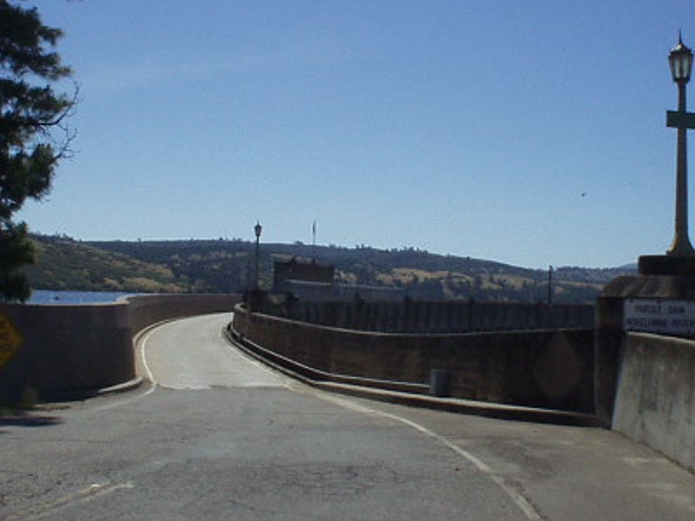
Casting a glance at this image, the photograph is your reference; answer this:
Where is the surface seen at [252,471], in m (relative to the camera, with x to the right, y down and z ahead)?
(-0.99, 2.21, 11.57)

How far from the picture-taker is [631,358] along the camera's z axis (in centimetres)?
1527

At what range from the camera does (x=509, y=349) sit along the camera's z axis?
19890 millimetres

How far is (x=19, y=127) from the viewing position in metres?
27.4

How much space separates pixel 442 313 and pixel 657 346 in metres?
33.0

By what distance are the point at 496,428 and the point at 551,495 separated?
6.58 m

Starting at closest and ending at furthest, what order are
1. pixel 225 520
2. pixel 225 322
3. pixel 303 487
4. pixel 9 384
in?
pixel 225 520
pixel 303 487
pixel 9 384
pixel 225 322

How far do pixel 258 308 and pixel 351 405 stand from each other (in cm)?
3406

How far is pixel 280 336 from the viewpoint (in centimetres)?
4199

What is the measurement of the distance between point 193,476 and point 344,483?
5.01 feet

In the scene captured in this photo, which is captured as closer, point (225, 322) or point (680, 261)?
point (680, 261)

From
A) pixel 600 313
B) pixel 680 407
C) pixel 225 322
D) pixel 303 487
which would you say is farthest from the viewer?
pixel 225 322

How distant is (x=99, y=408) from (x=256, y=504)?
1204 cm

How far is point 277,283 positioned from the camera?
79248 millimetres

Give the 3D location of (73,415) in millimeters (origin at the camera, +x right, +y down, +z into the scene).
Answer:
(-4735, 2692, 19085)

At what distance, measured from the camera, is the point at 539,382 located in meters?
18.8

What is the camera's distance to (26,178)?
27708 millimetres

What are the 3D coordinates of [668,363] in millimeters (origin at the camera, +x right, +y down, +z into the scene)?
(3847, 1242, 13333)

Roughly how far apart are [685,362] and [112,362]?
1758cm

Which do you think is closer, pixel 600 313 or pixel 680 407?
pixel 680 407

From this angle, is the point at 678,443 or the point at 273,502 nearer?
the point at 273,502

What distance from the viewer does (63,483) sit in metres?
10.4

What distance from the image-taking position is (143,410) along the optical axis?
20.2 m
